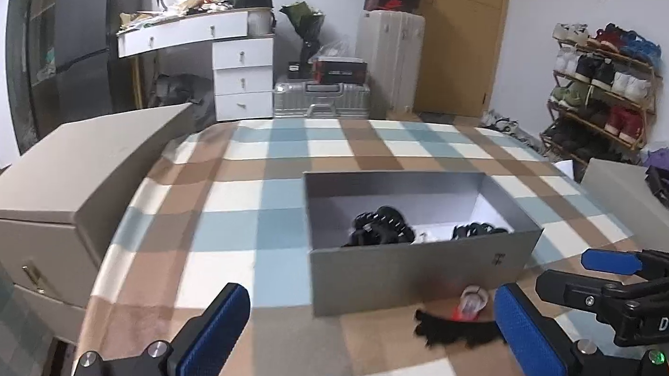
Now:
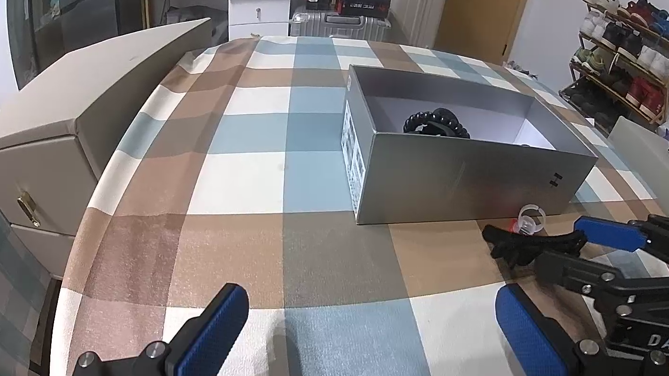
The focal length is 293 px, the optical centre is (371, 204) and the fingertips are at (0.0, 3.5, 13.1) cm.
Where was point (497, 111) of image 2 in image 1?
[450, 192]
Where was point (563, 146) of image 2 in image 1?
[512, 221]
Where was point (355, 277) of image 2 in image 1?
[310, 361]
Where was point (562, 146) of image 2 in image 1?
[511, 221]
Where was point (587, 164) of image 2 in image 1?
[530, 238]
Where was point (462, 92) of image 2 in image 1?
[412, 181]
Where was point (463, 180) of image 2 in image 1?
[402, 276]
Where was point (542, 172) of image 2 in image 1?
[481, 256]
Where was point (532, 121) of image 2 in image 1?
[485, 196]
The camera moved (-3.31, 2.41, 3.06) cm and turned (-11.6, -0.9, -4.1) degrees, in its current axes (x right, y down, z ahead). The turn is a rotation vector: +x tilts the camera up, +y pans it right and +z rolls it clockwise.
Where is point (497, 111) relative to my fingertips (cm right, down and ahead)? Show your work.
Match in image 1: (450, 192)
Lens distortion: too large to triangulate
Depth by eye ~ 24.5 cm
Right of the camera ~ 11.7 cm
Down from the camera ~ -8.7 cm
From the fingertips = (right, down, depth) - fingertips = (11.7, -8.7, 24.5) - (0.0, 3.5, 13.1) = (11.7, -12.2, 11.4) cm
Between the fingers? no
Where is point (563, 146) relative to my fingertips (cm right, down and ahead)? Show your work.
Match in image 1: (512, 221)
Lens distortion: too large to triangulate
Depth by eye ~ 21.2 cm
Right of the camera ~ 16.7 cm
Down from the camera ~ -5.1 cm
From the fingertips = (right, down, depth) - fingertips = (16.7, -5.1, 21.2) - (0.0, 3.5, 13.1) = (16.7, -8.6, 8.1) cm
Between the fingers? no
